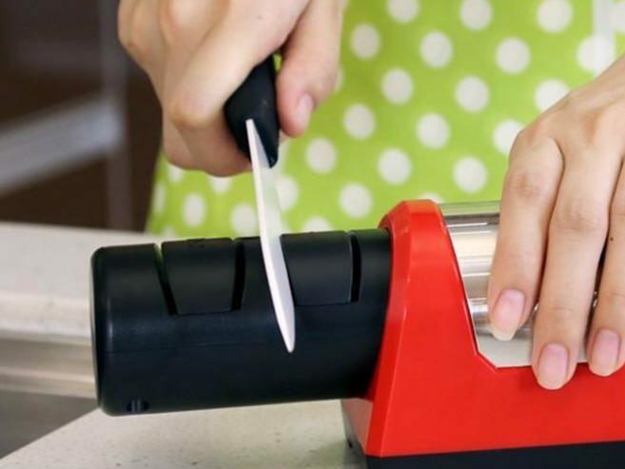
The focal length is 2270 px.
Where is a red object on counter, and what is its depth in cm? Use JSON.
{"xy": [591, 405], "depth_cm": 76.1}
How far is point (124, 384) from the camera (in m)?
0.745
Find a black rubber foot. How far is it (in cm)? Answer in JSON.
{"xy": [598, 461], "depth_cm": 76.7}
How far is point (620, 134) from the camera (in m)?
0.777
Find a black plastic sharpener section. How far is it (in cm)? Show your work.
Position in the image: (232, 321)
Edge pixels: (95, 338), (386, 303)
Apparent size = sqrt((386 - 95)^2 + (338 - 303)^2) = 293 px
Actual size: about 9.7 cm
Distance from the camera = focal length * actual size / apparent size = 2270 * 9.7 / 293 = 75.2 cm
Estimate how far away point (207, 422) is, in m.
0.839
